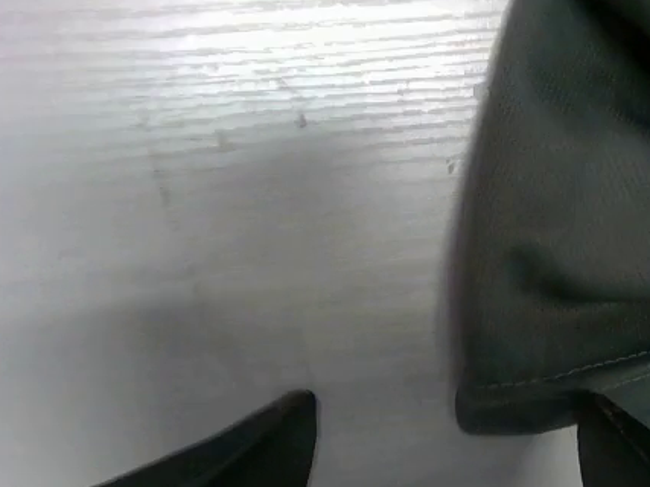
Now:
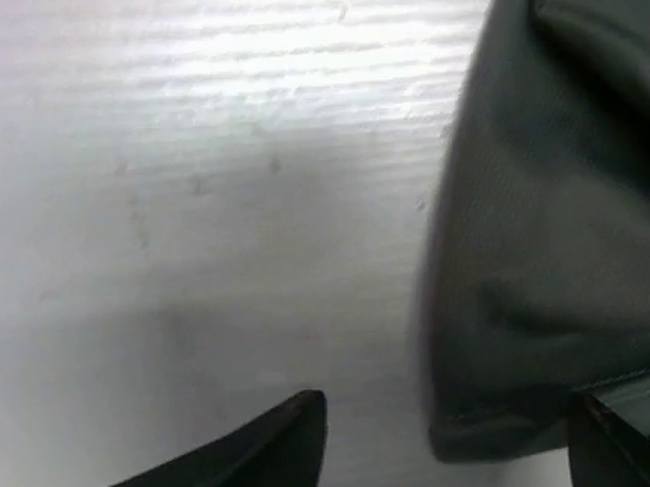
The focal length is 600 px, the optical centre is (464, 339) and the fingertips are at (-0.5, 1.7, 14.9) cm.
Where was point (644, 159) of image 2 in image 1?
out of view
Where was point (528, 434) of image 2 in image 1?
[559, 406]
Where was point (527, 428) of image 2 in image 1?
[557, 400]
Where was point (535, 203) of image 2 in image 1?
[569, 163]
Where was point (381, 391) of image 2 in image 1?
[406, 365]
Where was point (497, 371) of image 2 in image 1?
[528, 340]
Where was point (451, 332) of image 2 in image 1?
[482, 298]
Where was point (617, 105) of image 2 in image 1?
out of view
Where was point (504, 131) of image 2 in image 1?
[541, 86]
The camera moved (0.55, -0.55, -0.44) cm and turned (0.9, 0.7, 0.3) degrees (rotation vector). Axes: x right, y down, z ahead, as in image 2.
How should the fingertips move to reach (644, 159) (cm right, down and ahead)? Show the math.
In image 1: out of view, so can't triangulate
Depth: about 13.8 cm
Right of the camera = (x - centre x) * depth / focal length = (644 - 464) * 13.8 / 600 = 4.1 cm
Down from the camera = (y - centre y) * depth / focal length = (159 - 339) * 13.8 / 600 = -4.1 cm
From the fingertips = (right, down, depth) - fingertips = (4.1, -4.1, 13.8) - (-0.5, 1.7, 14.9) = (4.6, -5.8, -1.1) cm
If I closed now, would that point be between the fingertips? no
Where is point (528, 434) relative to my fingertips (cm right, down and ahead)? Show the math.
In image 1: (559, 406)
Lens distortion: small
Without the rotation = (559, 406) rotated by (-0.9, -0.7, -0.3) degrees = (552, 415)
Parallax in x = 552 - 528 = 24 px
Pixels from centre = 552 - 464 = 88 px
Depth = (focal length * move right - pixels from centre * move ahead) / parallax = (600 * 0.55 - 88 * (-0.44)) / 24 = (330 - (-38.72)) / 24 = 368.72 / 24 = 15.4 cm
Right of the camera = (x - centre x) * depth / focal length = (528 - 464) * 15.4 / 600 = 1.6 cm
Down from the camera = (y - centre y) * depth / focal length = (434 - 339) * 15.4 / 600 = 2.4 cm
From the fingertips = (right, down, depth) - fingertips = (1.6, 2.4, 15.4) - (-0.5, 1.7, 14.9) = (2.1, 0.7, 0.5) cm
If I closed now, would that point be between the fingertips? maybe
